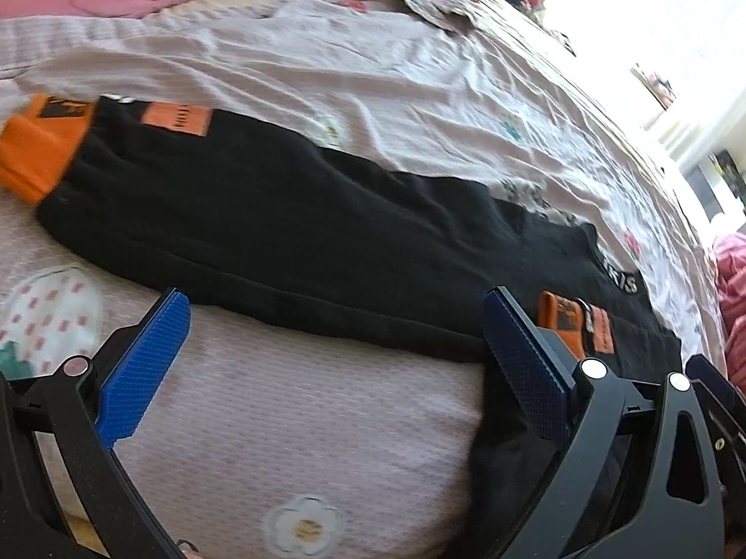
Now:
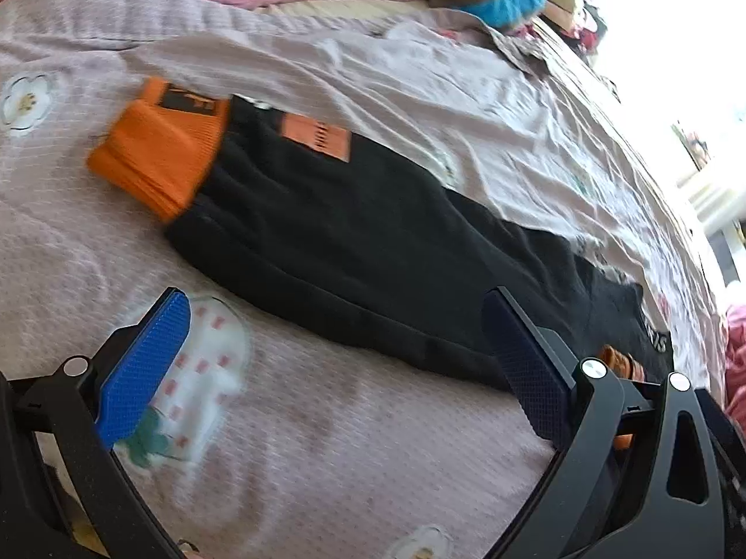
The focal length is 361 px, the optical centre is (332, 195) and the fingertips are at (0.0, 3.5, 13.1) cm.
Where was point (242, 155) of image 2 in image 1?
[101, 145]
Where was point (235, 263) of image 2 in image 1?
[86, 235]
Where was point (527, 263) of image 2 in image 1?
[425, 211]
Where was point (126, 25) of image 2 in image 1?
[18, 55]
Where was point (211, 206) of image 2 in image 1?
[69, 190]
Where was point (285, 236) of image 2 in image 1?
[131, 207]
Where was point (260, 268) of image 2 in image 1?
[106, 236]
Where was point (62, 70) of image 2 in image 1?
out of view
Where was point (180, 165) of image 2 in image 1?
[47, 161]
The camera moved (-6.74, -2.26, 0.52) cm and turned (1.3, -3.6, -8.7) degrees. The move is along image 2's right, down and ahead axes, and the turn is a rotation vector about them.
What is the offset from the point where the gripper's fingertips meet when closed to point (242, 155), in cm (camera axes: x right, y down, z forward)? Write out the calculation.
In image 1: (101, 145)
Lens distortion: too large to triangulate
Estimated depth ≈ 17.3 cm
Right of the camera ≈ -4.5 cm
Down from the camera ≈ -1.9 cm
From the fingertips = (right, down, depth) − fingertips = (-4.5, -1.9, 17.3) − (0.0, 3.5, 13.1) = (-4.5, -5.4, 4.2) cm
Is that point where the fingertips would close? no
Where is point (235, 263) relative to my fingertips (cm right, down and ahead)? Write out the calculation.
In image 1: (86, 235)
Lens distortion: too large to triangulate
Estimated depth ≈ 13.9 cm
Right of the camera ≈ -3.9 cm
Down from the camera ≈ 2.7 cm
From the fingertips = (right, down, depth) − fingertips = (-3.9, 2.7, 13.9) − (0.0, 3.5, 13.1) = (-3.9, -0.8, 0.8) cm
Is that point where the fingertips would close? maybe
